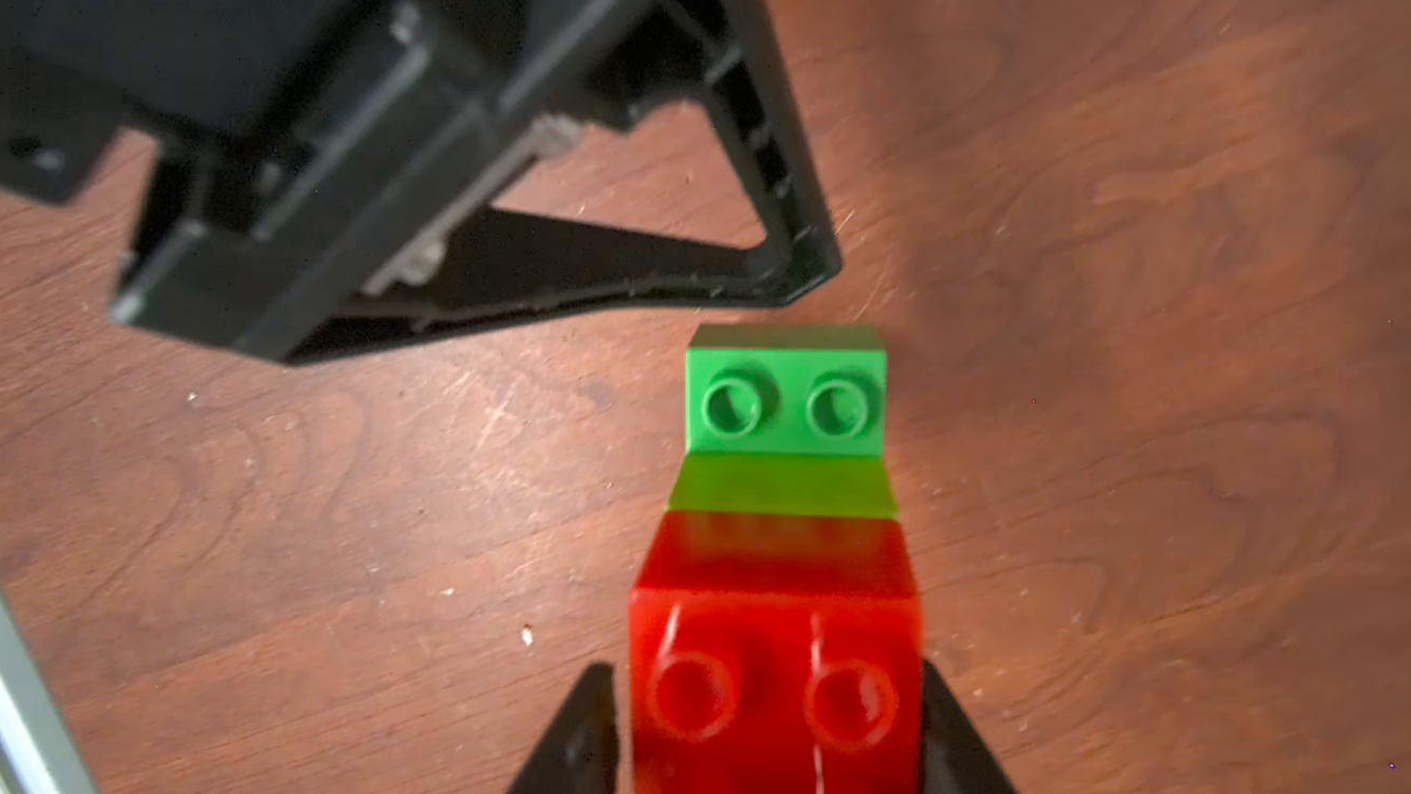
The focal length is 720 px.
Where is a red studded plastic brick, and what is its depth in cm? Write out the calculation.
Position in the image: (772, 617)
Endpoints: (631, 730), (917, 730)
Apparent span = 917 - 631 = 286 px
True span: about 3.1 cm
Distance from the camera = focal length * true span / apparent span = 720 * 3.1 / 286 = 7.8 cm
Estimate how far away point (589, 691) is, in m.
0.087
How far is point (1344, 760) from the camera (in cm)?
22.5
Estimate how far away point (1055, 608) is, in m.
0.220
